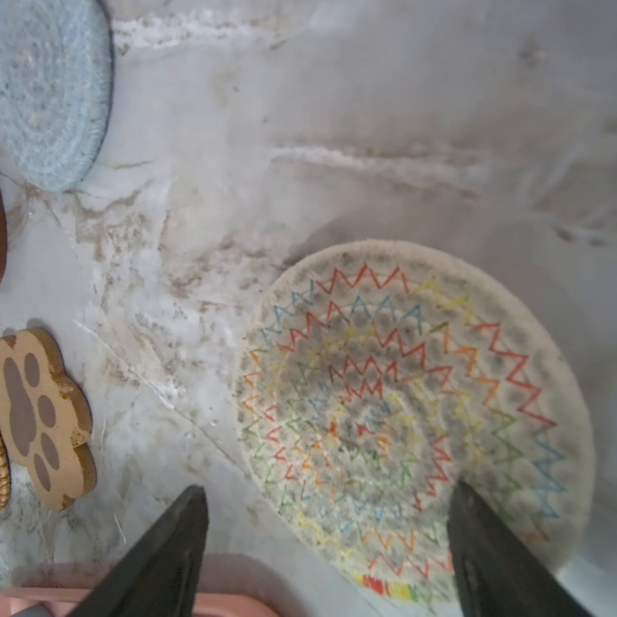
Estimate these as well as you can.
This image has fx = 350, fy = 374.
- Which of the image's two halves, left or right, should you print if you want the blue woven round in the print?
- Left
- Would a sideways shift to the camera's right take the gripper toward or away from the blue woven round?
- Away from
